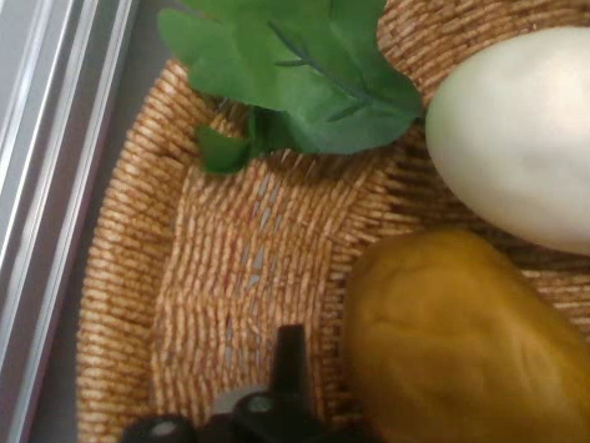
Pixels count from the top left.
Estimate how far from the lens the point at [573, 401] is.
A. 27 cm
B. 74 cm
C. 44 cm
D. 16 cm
D. 16 cm
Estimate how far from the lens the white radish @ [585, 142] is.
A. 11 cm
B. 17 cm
B. 17 cm
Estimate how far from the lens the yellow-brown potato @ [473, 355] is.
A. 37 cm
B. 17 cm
B. 17 cm
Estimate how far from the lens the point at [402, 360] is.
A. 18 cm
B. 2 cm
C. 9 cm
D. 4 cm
A. 18 cm
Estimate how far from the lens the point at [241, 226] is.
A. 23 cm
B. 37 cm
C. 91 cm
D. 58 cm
A. 23 cm
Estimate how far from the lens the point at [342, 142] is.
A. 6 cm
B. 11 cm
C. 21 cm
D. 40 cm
C. 21 cm
